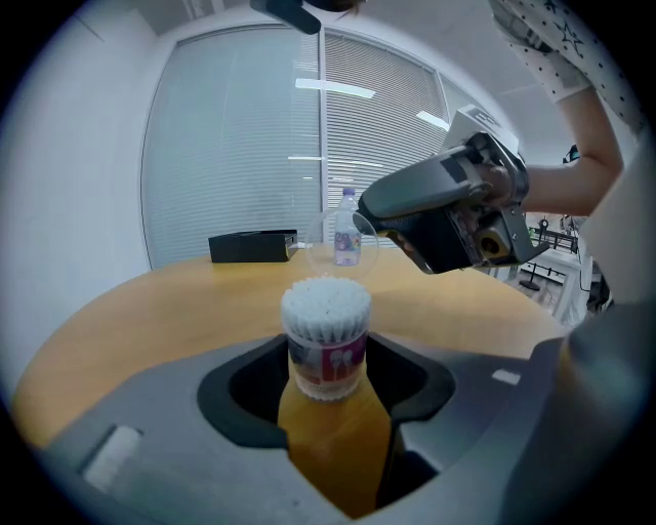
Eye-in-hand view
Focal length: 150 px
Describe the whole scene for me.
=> A tub of white cotton swabs stands on a light wood table between the dark-tipped jaws of a gripper. Behind it are a clear bottle with a purple cap and a black box, with glass panels and blinds at the back. On the right, a person's arm is next to another grey and black gripper device.
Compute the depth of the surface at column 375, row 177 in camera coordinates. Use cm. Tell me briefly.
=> From the viewpoint of this photo, the surface at column 375, row 177 is 83.5 cm away.
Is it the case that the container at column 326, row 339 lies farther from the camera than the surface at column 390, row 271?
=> no
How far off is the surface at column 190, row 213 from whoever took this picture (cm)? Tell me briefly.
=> The surface at column 190, row 213 is at a depth of 63.2 cm.
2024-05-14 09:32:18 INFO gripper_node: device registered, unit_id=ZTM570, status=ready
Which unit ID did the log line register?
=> The registered unit ID is ZTM570.
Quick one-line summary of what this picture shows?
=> A wide-angle gripper view of a tub of cotton swabs on a wooden table, with a bottle, a black box and a second gripper device nearby.
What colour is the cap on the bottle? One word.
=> Purple
